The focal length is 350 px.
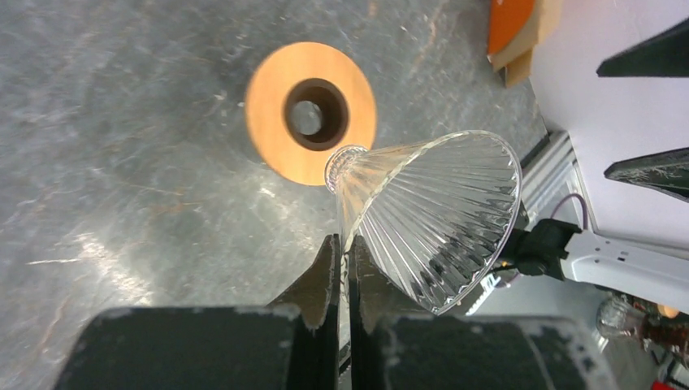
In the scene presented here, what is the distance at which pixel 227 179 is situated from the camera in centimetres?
40.6

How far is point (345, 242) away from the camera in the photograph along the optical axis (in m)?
0.126

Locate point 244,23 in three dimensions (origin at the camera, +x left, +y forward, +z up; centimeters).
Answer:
(12.0, 40.0, 19.7)

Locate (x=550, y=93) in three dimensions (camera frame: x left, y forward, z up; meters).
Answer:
(-0.413, 0.718, 0.212)

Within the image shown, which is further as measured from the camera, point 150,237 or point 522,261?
point 522,261

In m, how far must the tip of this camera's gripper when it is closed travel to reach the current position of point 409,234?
0.058

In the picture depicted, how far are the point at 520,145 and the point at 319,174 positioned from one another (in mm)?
516

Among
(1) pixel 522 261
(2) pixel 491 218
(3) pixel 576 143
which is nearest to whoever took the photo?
(2) pixel 491 218

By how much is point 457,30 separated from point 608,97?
323mm

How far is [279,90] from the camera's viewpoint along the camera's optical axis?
281 mm

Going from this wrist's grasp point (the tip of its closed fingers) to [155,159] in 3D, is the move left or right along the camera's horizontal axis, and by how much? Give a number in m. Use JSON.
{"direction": "left", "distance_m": 0.203}

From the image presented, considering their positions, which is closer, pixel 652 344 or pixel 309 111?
pixel 309 111

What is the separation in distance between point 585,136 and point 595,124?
3.5 cm

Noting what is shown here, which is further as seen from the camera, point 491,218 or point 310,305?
point 491,218

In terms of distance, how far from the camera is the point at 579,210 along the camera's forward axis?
2.558 feet

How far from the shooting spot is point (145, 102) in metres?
0.358

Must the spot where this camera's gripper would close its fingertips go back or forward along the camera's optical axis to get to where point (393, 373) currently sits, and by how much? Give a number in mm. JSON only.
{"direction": "back", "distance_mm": 117}

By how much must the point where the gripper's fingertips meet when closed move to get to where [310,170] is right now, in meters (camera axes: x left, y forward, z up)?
(0.032, 0.150, 0.040)

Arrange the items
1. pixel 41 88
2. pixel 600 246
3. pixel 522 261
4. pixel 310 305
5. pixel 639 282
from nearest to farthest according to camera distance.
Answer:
pixel 310 305, pixel 41 88, pixel 639 282, pixel 600 246, pixel 522 261

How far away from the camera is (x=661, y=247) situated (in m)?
0.749

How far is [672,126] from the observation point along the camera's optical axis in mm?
597

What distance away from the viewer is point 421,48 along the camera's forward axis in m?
0.530

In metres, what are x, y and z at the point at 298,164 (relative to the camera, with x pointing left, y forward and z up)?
(0.043, 0.294, 0.026)

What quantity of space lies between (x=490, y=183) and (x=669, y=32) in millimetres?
186

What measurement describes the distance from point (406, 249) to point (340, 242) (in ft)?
0.252

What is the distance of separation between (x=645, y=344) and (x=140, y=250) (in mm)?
1032

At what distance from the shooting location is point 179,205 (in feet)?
1.255
